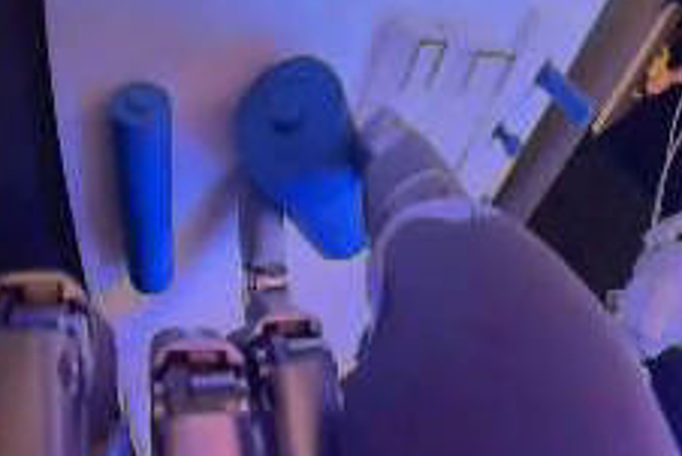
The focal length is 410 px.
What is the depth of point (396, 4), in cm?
13.2
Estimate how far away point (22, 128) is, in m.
0.072
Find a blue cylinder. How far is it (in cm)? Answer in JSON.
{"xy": [143, 110], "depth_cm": 8.1}
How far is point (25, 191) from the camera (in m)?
0.081
